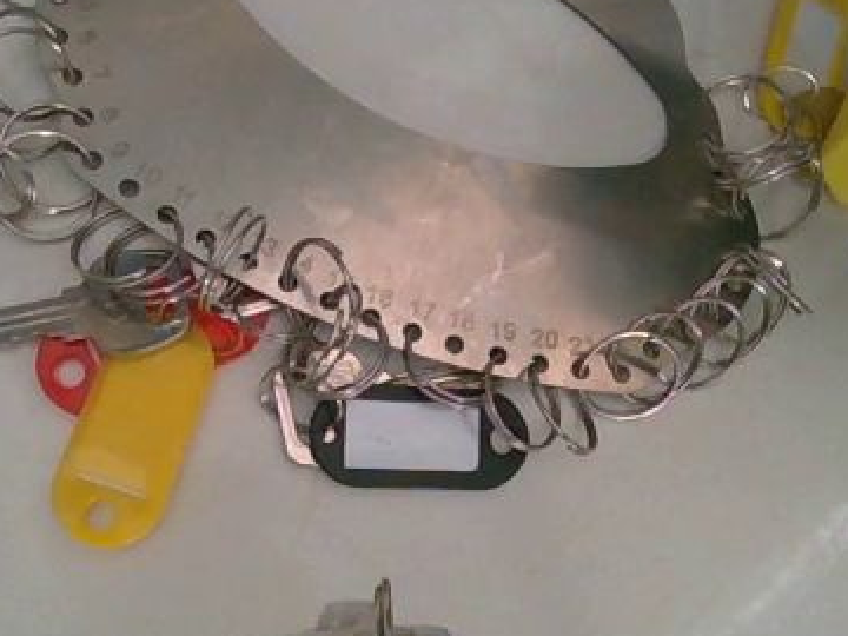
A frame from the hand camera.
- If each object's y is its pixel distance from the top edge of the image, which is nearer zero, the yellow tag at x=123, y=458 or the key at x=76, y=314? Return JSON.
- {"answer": "the key"}
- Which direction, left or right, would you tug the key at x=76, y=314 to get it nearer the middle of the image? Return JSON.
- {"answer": "right"}
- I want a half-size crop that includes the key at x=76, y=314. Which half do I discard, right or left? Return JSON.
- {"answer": "right"}
